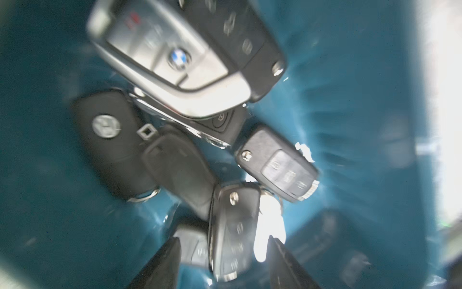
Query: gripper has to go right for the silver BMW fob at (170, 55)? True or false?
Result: False
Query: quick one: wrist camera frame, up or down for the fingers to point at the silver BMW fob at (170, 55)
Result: Up
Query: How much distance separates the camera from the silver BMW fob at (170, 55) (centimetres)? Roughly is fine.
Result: 8 cm
